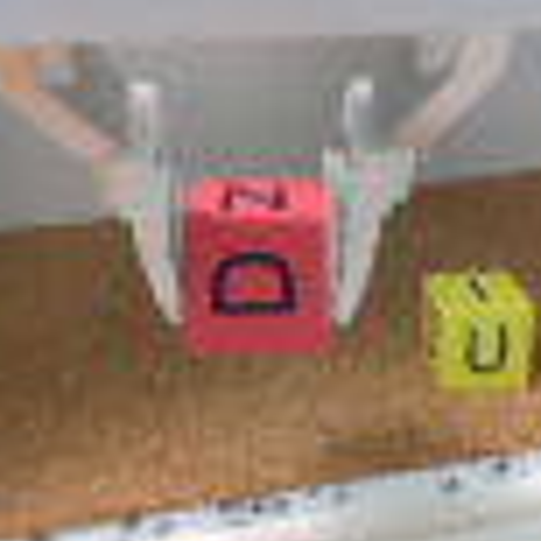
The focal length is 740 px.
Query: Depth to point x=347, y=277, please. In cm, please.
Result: ~17.3 centimeters
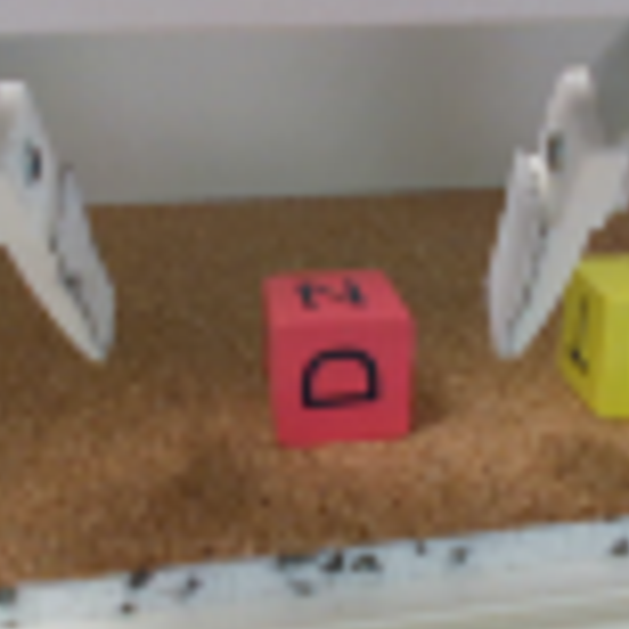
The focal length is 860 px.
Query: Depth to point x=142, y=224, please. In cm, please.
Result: ~41.2 centimeters
